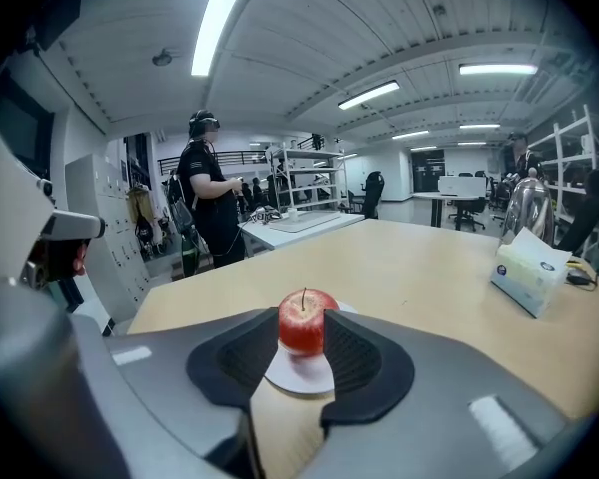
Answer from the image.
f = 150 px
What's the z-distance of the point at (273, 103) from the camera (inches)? 94.6 in
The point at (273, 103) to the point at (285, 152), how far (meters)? 1.127 m
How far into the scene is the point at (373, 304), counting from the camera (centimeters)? 22.9 cm
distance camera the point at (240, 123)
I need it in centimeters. 262.6 cm
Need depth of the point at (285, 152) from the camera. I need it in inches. 105.1 in
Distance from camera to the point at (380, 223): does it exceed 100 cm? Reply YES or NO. NO
